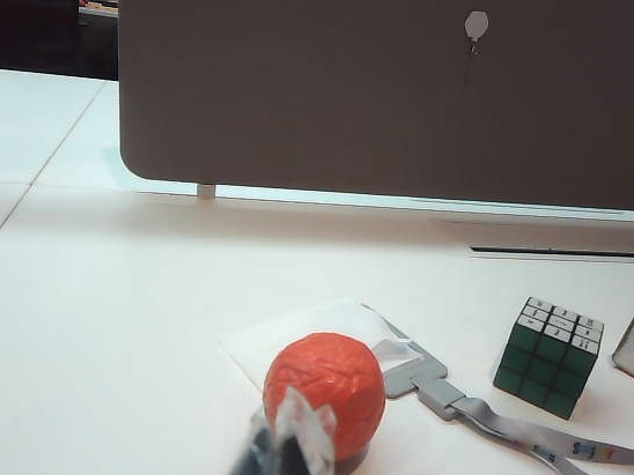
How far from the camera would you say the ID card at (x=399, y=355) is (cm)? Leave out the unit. 41.4
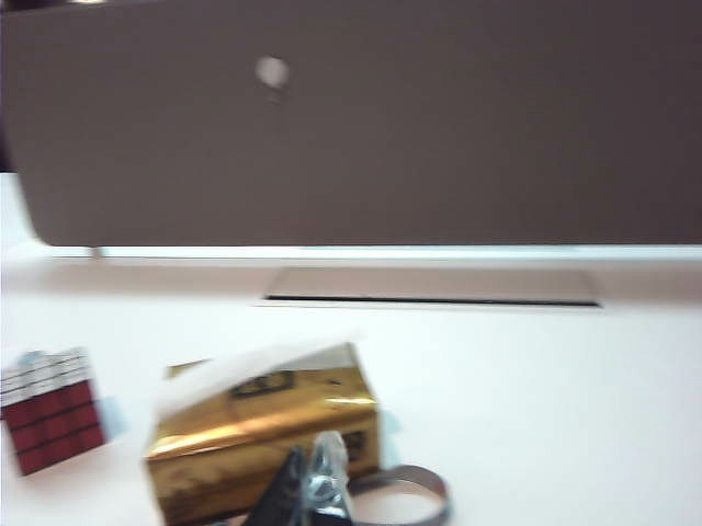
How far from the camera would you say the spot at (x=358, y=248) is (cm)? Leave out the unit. 68.5
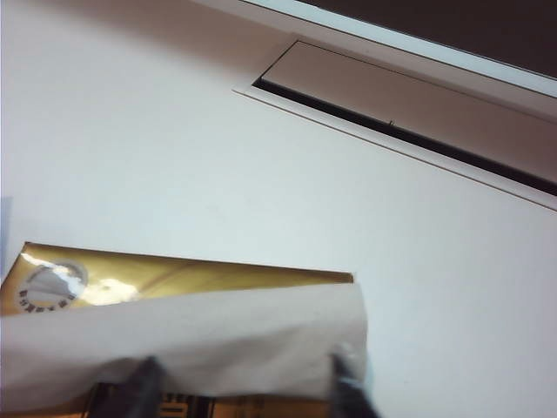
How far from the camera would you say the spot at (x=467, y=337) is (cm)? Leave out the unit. 21.3
